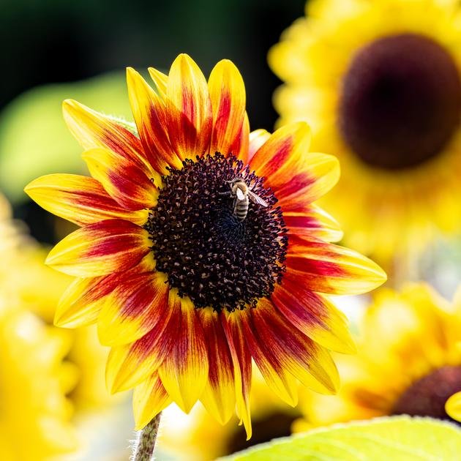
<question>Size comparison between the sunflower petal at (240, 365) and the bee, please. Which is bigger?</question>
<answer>the sunflower petal</answer>
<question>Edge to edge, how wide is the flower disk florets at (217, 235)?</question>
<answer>53 mm</answer>
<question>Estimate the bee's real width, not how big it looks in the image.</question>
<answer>7 mm</answer>
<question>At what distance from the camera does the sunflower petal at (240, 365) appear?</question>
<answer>410 mm</answer>
